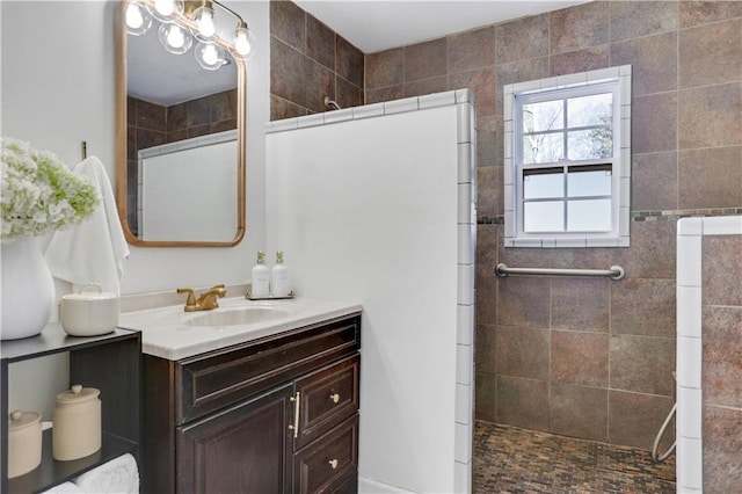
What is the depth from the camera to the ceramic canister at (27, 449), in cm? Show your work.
Edges: (24, 411), (22, 475)
Actual size across the view ~ 15.5 cm
Apparent size = sqrt((24 - 22)**2 + (475 - 411)**2) = 64 px
Focal length ~ 440 px
Depth = focal length * actual size / apparent size = 440 * 15.5 / 64 = 106.6 cm
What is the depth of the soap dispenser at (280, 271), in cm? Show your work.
Edges: (281, 251), (281, 297)
Actual size across the view ~ 21.4 cm
Apparent size = 297 - 251 = 46 px
Depth = focal length * actual size / apparent size = 440 * 21.4 / 46 = 204.7 cm
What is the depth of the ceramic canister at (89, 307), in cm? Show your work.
Edges: (59, 310), (119, 310)
Actual size across the view ~ 15.6 cm
Apparent size = 119 - 59 = 60 px
Depth = focal length * actual size / apparent size = 440 * 15.6 / 60 = 114.4 cm
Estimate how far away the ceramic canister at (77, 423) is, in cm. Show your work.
Edges: (77, 384), (76, 460)
Actual size across the view ~ 19.6 cm
Apparent size = sqrt((77 - 76)**2 + (460 - 384)**2) = 76 px
Depth = focal length * actual size / apparent size = 440 * 19.6 / 76 = 113.5 cm
